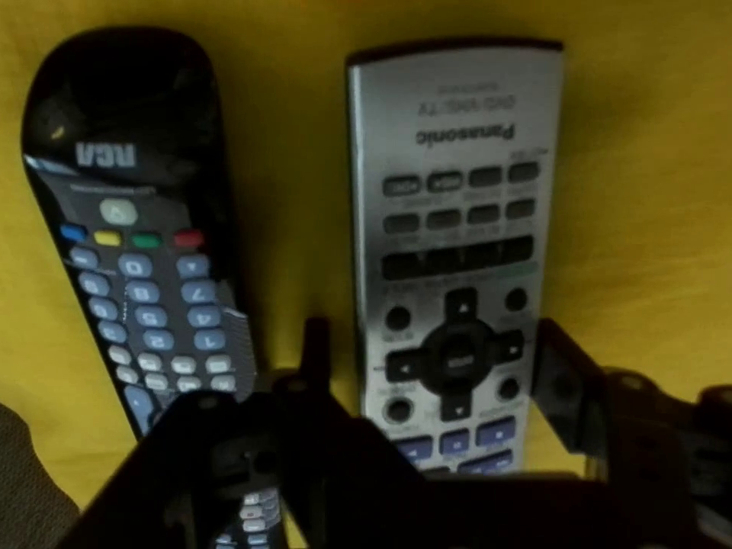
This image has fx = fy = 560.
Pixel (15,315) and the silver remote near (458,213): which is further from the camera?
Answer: pixel (15,315)
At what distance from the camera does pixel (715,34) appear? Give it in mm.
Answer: approximately 143 millimetres
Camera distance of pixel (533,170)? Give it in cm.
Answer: approximately 13.8 centimetres
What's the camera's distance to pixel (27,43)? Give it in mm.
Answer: approximately 133 millimetres
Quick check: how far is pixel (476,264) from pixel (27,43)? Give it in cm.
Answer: approximately 12.4 centimetres
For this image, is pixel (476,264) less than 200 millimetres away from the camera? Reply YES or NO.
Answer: YES
